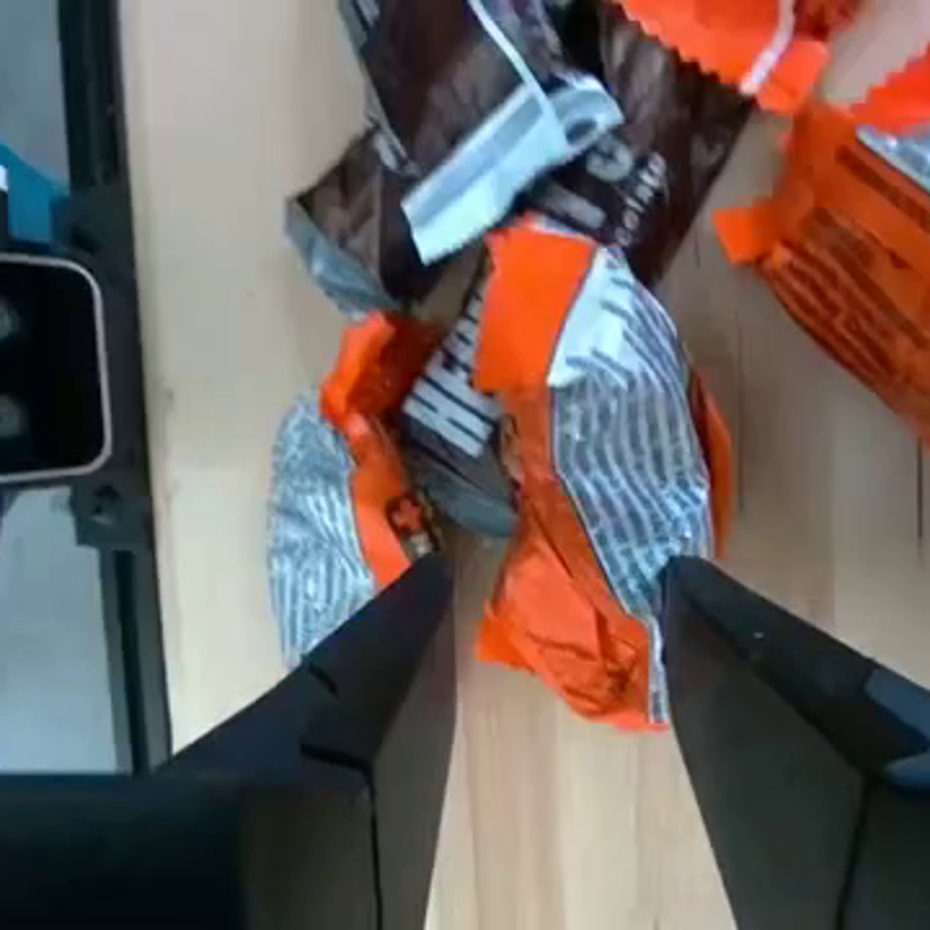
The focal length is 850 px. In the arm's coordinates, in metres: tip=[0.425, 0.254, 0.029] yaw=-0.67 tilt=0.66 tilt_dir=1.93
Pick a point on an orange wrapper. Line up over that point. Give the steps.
Orange wrapper: at (582, 489)
Where the gripper would land: (580, 602)
Error right in the picture: about 0.002 m
Error up in the picture: about 0.015 m
Picture right, in the arm's axes = (cos(yaw), sin(yaw)) = (cos(-0.67), sin(-0.67)) = (0.784, -0.621)
Picture up, in the arm's axes = (-sin(yaw), cos(yaw)) = (0.621, 0.784)
Move = error right * picture right + error up * picture up = 0.002 * (0.784, -0.621) + 0.015 * (0.621, 0.784) = (0.011, 0.011) m
Target = tip + move = (0.425, 0.254) + (0.011, 0.011) = (0.436, 0.265) m
Distance to move = sqrt(0.011^2 + 0.011^2) = 0.016 m
Already lined up (within 0.02 m)? 0.016 < 0.02, so yes
